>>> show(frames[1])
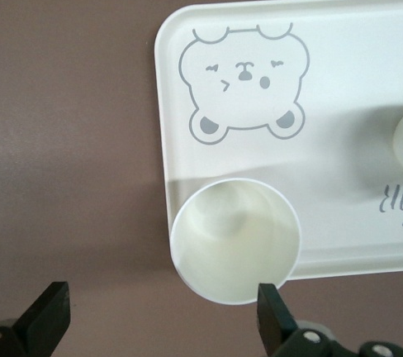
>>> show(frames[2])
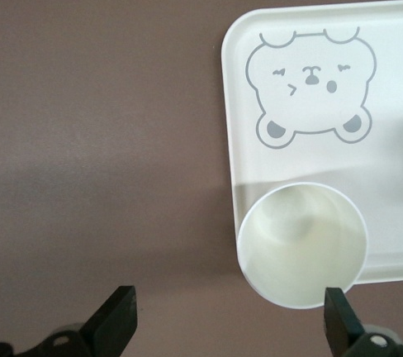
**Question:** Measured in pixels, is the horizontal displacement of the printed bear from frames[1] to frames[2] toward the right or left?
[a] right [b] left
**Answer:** [a] right

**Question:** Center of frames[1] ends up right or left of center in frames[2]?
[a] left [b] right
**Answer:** [b] right

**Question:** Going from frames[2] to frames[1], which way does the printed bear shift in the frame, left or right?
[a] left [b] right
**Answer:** [a] left

